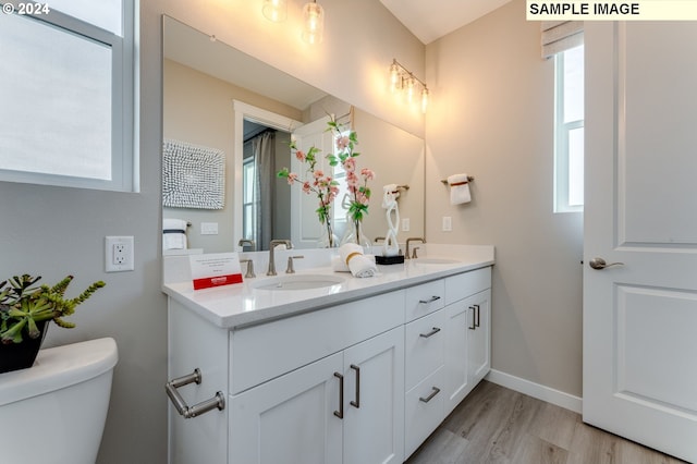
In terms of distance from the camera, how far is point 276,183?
141 cm

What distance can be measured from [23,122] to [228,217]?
0.65 meters

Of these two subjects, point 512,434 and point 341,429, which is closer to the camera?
point 341,429

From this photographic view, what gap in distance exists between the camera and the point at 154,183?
1.02m

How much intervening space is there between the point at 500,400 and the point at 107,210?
2234 mm

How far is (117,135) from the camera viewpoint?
1008 mm

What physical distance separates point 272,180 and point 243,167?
157 millimetres

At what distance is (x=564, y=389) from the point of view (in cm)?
175

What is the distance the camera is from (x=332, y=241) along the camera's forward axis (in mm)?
1662

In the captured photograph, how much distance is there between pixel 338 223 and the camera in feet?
5.57

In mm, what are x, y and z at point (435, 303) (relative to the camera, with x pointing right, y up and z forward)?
(417, -344, 1396)

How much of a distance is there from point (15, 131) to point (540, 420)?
101 inches

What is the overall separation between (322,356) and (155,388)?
2.09 feet

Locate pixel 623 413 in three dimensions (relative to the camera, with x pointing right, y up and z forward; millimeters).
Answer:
(1371, -904, 1445)

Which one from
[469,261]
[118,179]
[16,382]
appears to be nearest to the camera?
[16,382]

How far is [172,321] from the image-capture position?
1.02 m

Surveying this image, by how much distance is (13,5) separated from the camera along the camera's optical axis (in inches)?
33.3

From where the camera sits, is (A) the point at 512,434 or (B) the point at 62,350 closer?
(B) the point at 62,350

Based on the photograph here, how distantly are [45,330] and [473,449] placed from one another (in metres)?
1.70

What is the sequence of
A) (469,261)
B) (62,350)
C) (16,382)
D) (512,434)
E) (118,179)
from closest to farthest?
(16,382), (62,350), (118,179), (512,434), (469,261)

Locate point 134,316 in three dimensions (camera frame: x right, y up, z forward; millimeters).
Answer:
(-719, -284, 974)

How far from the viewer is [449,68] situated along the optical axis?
7.43 feet

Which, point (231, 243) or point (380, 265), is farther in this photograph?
point (380, 265)
